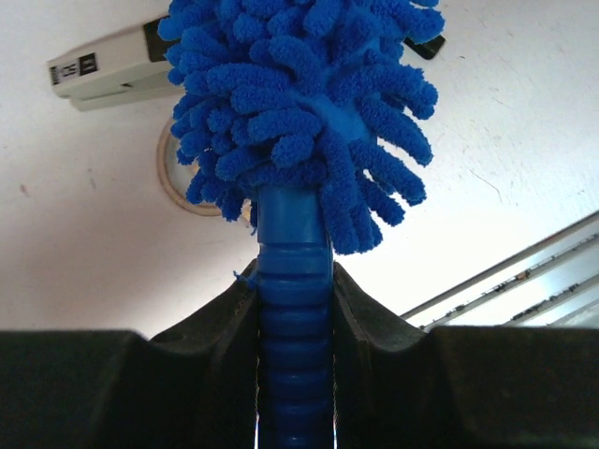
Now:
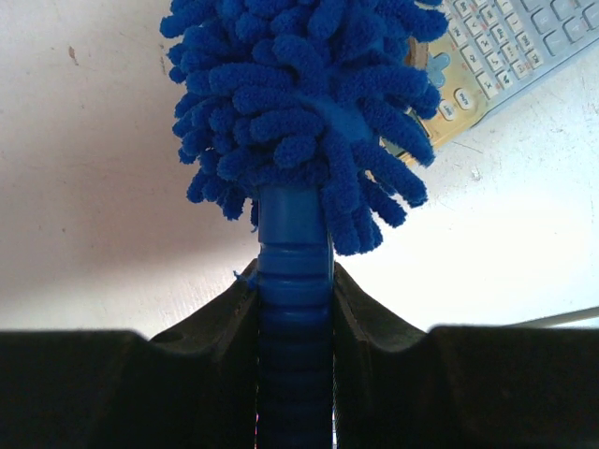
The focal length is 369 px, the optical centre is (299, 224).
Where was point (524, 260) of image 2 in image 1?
[392, 262]
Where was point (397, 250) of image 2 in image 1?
hidden
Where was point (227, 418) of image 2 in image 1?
on the gripper
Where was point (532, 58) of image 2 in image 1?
hidden
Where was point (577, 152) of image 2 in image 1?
hidden
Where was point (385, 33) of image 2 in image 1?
moved
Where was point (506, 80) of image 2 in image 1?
hidden
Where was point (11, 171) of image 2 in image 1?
out of view
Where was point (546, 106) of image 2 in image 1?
hidden
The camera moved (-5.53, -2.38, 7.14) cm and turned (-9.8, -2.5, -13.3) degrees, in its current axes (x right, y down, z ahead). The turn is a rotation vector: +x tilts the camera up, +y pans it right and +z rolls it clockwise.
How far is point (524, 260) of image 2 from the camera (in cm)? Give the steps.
In image 1: (392, 262)
Lens distortion: small
Without the rotation = (392, 262) rotated by (9.8, 2.5, 13.3) degrees = (404, 222)
Shift in x = 404 - 524 = -120 px
Pixels from centre = 404 - 299 = 105 px
Depth = (focal length * move right - pixels from centre * move ahead) / shift = (369 * (-5.53) - 105 * 7.14) / (-120) = (-2040.57 - 749.7) / (-120) = -2790.27 / (-120) = 23.3 cm
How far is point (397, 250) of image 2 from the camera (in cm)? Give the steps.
In image 1: hidden, so can't triangulate
Depth by eye: about 23.3 cm
